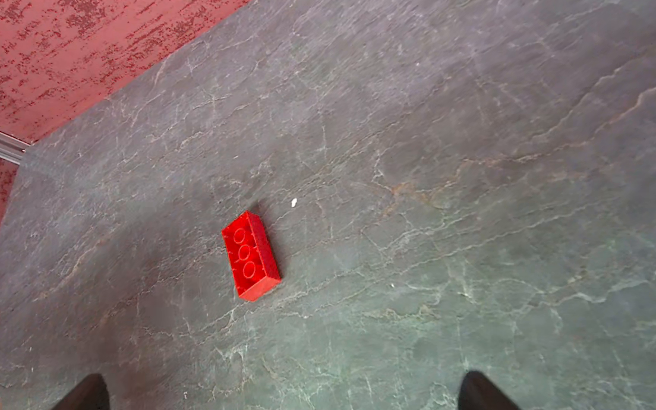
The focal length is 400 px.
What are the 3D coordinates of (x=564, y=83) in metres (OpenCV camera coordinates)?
(0.150, -0.074, 0.273)

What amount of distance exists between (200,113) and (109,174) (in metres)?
0.181

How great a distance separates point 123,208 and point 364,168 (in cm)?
33.5

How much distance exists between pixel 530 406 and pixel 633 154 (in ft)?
0.463

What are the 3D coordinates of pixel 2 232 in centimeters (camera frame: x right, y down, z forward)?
(-58.8, 4.7, 66.0)

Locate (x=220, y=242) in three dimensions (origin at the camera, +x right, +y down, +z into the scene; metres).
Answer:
(-0.107, 0.033, 0.384)

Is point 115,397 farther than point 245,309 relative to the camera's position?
Yes

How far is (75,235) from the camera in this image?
528 millimetres

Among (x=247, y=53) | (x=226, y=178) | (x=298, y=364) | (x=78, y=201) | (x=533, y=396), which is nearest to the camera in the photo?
(x=533, y=396)

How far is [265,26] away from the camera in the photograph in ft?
1.482

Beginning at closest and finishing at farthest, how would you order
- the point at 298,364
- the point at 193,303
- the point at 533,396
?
the point at 533,396
the point at 298,364
the point at 193,303

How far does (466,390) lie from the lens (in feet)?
0.326

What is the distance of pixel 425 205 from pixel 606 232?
10.0 cm

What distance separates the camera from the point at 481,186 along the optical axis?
0.916 feet

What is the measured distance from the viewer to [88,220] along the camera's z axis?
0.524 metres

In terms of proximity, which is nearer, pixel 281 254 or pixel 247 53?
pixel 281 254

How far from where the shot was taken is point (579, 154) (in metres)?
0.257

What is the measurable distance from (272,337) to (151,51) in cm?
45.6

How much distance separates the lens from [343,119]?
1.162 feet

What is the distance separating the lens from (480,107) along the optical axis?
0.295m

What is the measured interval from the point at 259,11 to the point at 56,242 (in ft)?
1.391

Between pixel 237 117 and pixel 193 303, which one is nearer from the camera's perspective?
pixel 193 303

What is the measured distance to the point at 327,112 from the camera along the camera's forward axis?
36.6cm
